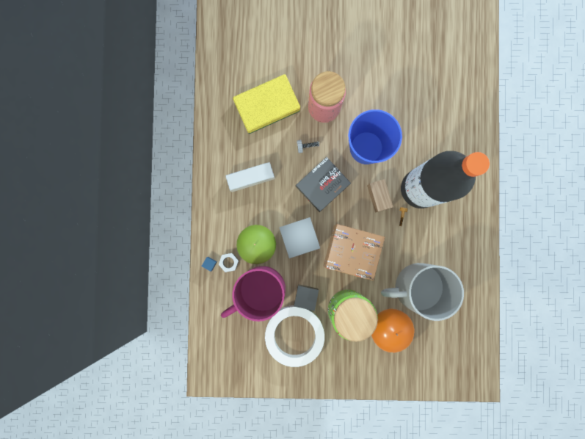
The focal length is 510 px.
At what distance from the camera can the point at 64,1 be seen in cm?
104.9

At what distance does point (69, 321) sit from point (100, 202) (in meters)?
0.306

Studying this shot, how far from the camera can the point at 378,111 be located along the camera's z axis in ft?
2.833

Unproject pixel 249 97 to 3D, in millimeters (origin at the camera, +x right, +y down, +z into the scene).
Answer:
(-80, -227, 944)

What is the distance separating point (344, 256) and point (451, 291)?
0.199m

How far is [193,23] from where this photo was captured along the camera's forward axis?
5.666 ft

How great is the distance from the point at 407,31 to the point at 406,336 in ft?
1.878

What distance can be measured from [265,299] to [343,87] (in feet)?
1.333

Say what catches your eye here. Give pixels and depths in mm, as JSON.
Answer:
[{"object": "cube", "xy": [209, 263], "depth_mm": 937}, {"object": "mug", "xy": [428, 291], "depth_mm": 949}, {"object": "bolt", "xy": [306, 145], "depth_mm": 952}, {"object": "cup", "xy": [374, 136], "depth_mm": 963}]

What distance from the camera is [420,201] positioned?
2.883ft

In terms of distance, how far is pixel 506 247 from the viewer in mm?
1686

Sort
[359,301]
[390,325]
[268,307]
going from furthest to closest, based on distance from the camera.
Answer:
[268,307], [390,325], [359,301]

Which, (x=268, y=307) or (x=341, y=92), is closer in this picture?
(x=341, y=92)

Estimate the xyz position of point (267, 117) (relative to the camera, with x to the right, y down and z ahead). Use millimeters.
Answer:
(-46, -190, 942)

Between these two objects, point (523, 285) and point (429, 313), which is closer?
point (429, 313)

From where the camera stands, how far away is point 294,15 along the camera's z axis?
0.979 metres

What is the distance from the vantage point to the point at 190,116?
5.617 feet

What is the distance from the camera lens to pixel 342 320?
0.821m
